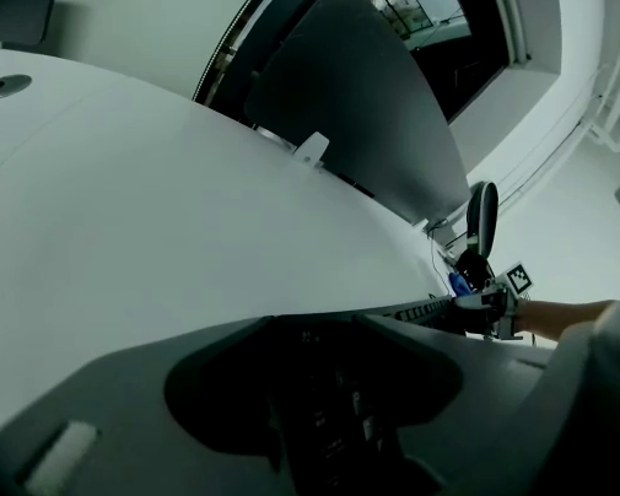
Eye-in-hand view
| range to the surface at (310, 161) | 12.1 in. |
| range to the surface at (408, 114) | 10.3 in. |
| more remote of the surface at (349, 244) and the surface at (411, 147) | The surface at (411, 147). |
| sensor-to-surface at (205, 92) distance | 13.3 in. |
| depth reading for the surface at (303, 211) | 8.7 in. |
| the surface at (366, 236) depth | 11.8 in. |
